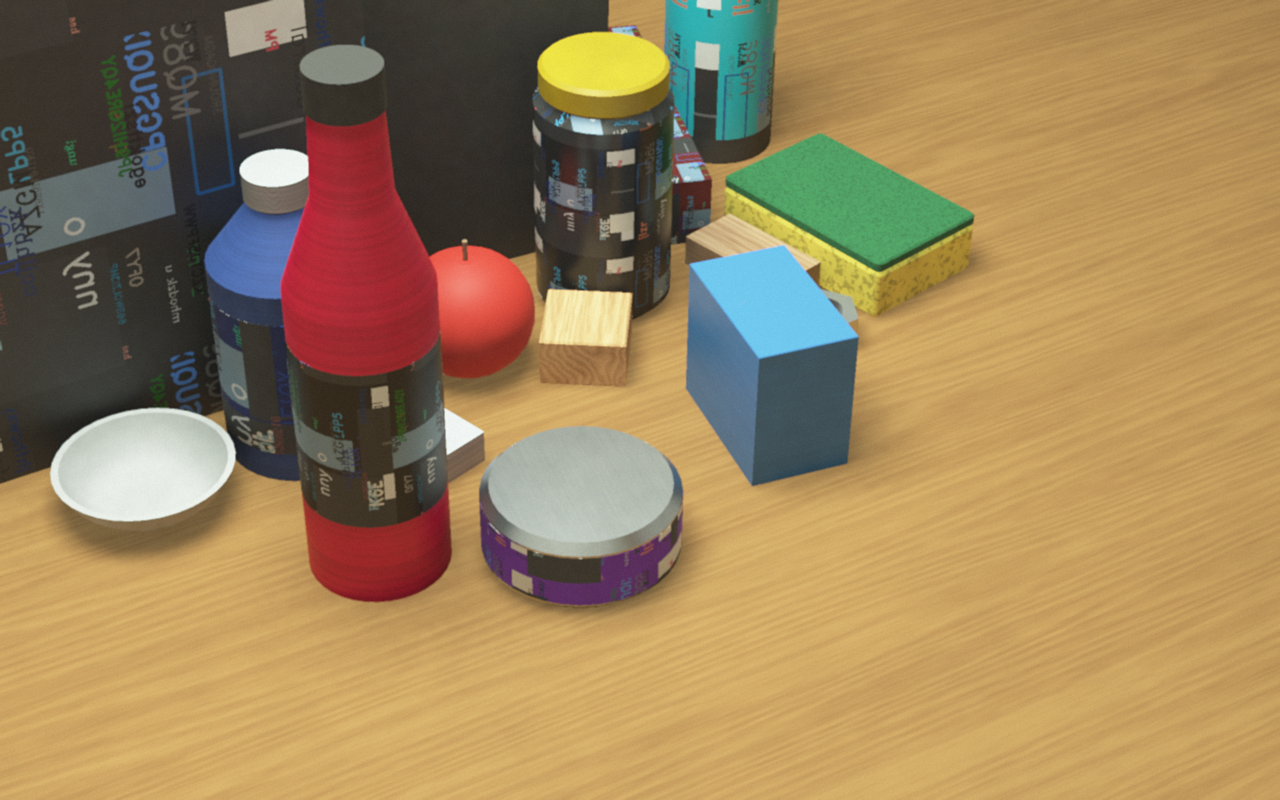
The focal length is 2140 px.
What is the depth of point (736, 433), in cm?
94.6
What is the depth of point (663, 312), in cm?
105.0
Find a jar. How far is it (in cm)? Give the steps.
Pixel: (604, 168)
Opposite edges: (599, 291), (605, 32)
Size in the image = √((605 - 599)² + (291 - 32)²) = 259 px
True size ≈ 12.2 cm
Depth = focal length × true size / size in the image = 2140 × 12.2 / 259 = 100.8 cm
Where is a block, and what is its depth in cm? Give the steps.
Pixel: (770, 364)
Opposite edges: (750, 252), (795, 475)
Size in the image = √((795 - 750)² + (475 - 252)²) = 227 px
True size ≈ 10.2 cm
Depth = focal length × true size / size in the image = 2140 × 10.2 / 227 = 96.2 cm
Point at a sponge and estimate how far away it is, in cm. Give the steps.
Pixel: (854, 221)
Opposite edges: (742, 169), (947, 277)
Size in the image = √((947 - 742)² + (277 - 169)²) = 232 px
True size ≈ 11.9 cm
Depth = focal length × true size / size in the image = 2140 × 11.9 / 232 = 109.8 cm
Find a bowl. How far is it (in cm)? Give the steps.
Pixel: (143, 468)
Opposite edges: (51, 469), (231, 469)
Size in the image = 231 - 51 = 180 px
True size ≈ 7.6 cm
Depth = focal length × true size / size in the image = 2140 × 7.6 / 180 = 90.4 cm
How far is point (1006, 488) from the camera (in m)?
0.943
